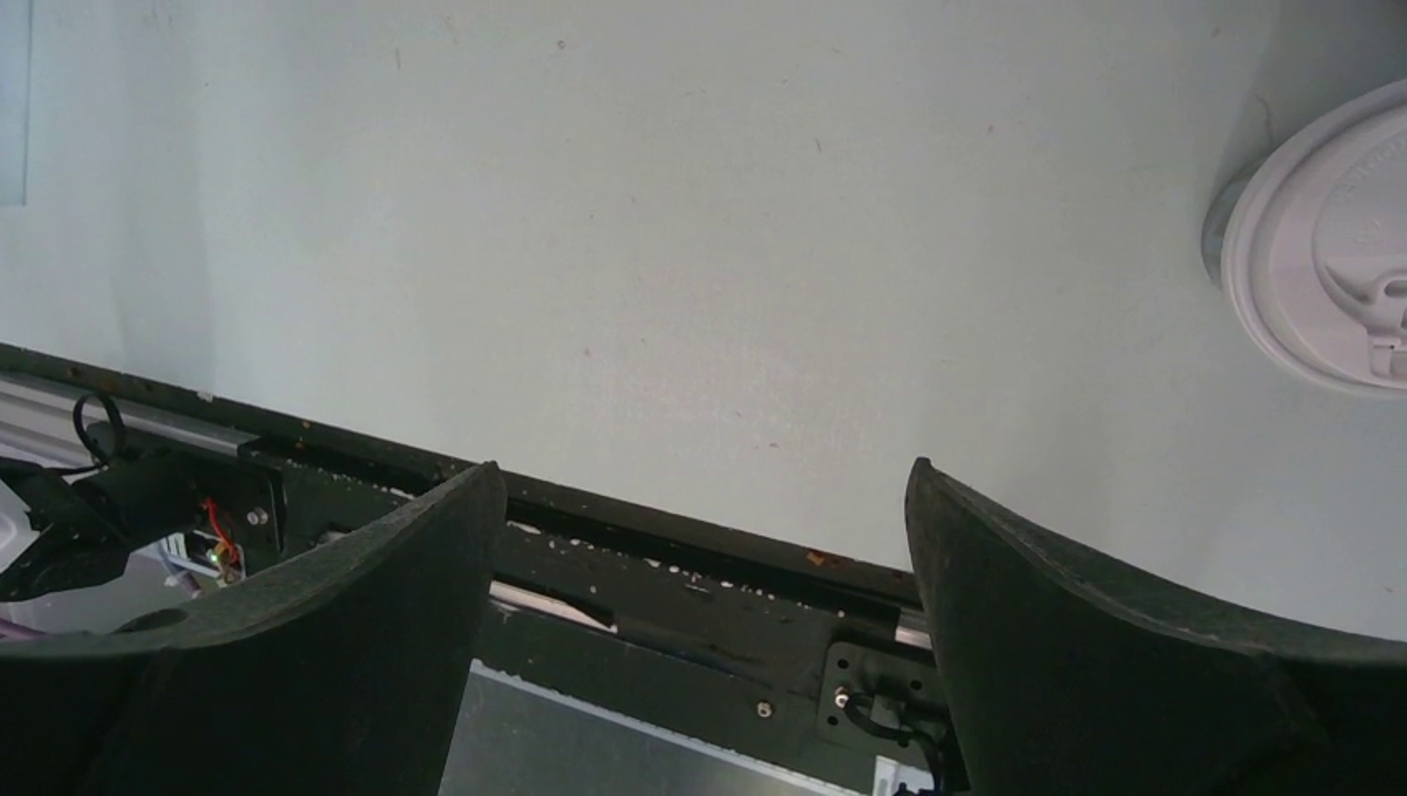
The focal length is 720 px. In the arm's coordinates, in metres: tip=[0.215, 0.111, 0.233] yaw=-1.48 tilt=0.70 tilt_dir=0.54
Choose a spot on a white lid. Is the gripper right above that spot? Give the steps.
White lid: pixel (1316, 231)
Spot straight below the gripper: (863, 317)
Gap right in the image ≈ 0.140 m
Gap up in the image ≈ 0.049 m
Image right, in the arm's axes = (cos(yaw), sin(yaw)) = (cos(-1.48), sin(-1.48)) = (0.091, -0.996)
Image up, in the arm's axes = (-sin(yaw), cos(yaw)) = (0.996, 0.091)
Move = gap right × image right + gap up × image up = 0.140 × (0.091, -0.996) + 0.049 × (0.996, 0.091) = (0.062, -0.135) m
Goal = tip + move = (0.215, 0.111) + (0.062, -0.135) = (0.277, -0.024) m
Length of the move = √(0.062² + (-0.135)²) = 0.149 m
Lined up (within 0.02 m)? 0.149 ≥ 0.02, so no
